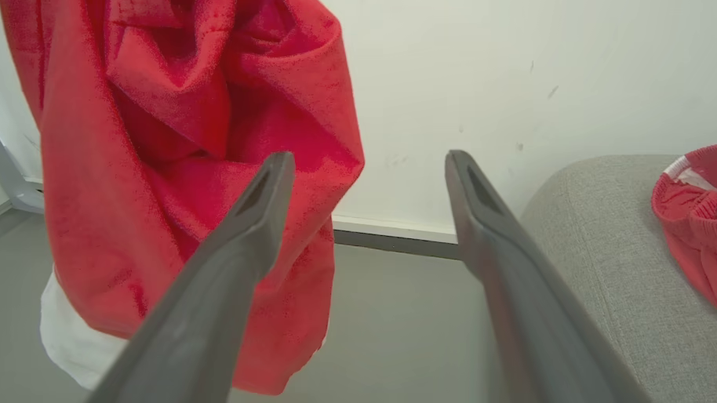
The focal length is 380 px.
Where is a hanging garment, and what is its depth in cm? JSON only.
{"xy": [180, 99], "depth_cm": 12.7}
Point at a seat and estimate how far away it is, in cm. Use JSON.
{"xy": [609, 288], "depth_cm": 28.2}
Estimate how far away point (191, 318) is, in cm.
6.2
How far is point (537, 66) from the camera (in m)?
0.512
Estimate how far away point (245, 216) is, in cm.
8.5
